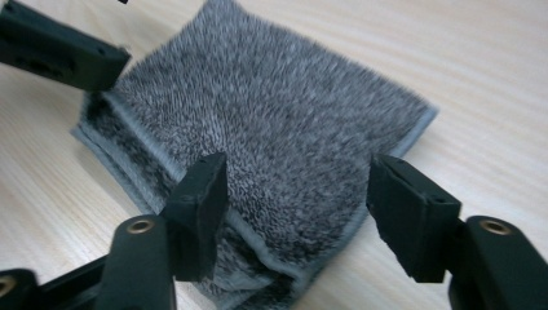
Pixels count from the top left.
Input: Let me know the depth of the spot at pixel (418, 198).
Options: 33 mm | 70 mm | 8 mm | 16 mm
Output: 70 mm
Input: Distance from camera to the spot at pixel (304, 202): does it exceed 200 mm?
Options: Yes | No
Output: No
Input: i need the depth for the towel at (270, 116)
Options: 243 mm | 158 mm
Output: 158 mm
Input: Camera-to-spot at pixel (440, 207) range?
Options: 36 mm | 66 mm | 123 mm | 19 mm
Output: 66 mm
